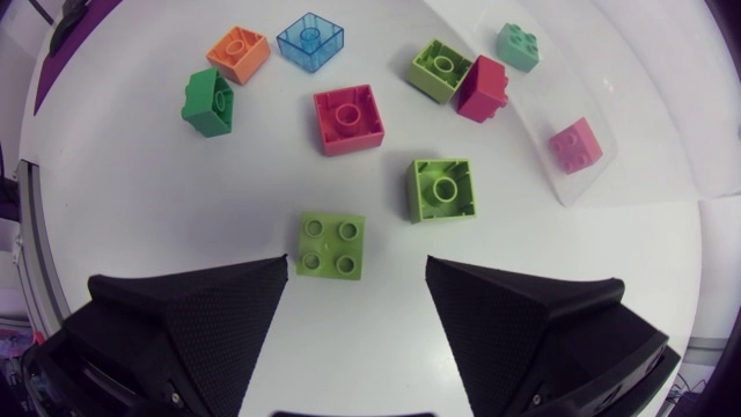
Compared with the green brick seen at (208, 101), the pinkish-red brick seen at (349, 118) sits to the right in the photo.
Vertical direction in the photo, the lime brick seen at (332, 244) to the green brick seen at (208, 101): up.
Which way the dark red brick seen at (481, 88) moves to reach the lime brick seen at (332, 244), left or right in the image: left.
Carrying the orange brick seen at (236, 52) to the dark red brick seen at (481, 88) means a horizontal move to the right in the frame.
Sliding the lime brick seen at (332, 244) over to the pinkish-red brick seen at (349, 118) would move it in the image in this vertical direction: up.
